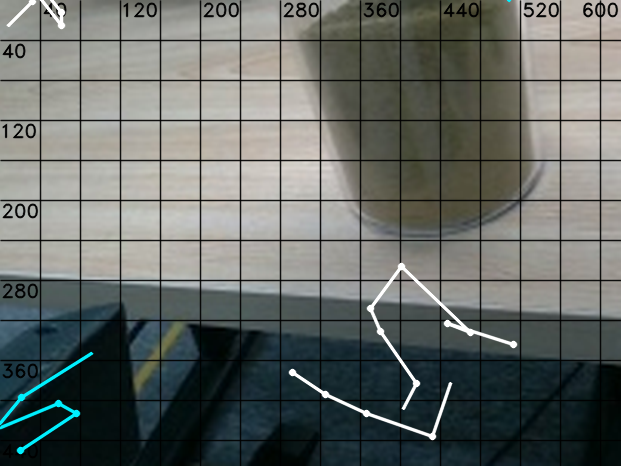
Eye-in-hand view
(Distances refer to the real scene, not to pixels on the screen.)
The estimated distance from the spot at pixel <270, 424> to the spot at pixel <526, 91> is twenty-seven inches.
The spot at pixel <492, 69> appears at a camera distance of five inches.
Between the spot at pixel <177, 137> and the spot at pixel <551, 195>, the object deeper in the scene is the spot at pixel <177, 137>.
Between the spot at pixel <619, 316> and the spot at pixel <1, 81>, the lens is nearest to the spot at pixel <619, 316>.
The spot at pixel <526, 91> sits six inches from the camera.
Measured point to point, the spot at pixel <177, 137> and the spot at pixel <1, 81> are six inches apart.
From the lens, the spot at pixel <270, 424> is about thirty inches away.
